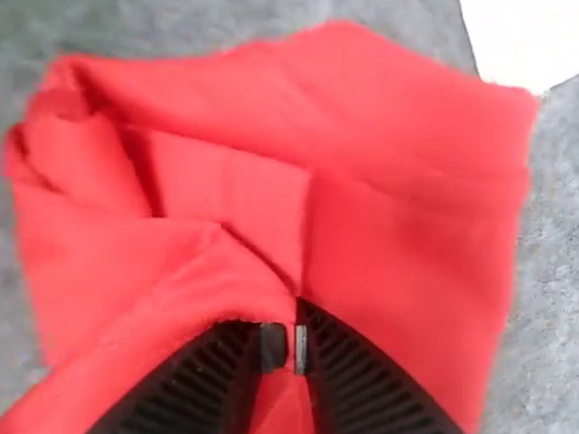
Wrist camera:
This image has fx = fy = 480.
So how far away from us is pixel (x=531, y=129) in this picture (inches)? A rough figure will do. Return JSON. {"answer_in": 5}
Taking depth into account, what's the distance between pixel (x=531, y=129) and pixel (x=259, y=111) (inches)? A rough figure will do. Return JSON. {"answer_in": 3}
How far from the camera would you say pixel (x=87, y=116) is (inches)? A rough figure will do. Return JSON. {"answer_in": 4}
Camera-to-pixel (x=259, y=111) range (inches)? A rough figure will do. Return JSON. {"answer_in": 5}
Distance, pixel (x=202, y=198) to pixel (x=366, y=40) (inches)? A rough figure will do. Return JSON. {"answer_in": 2}
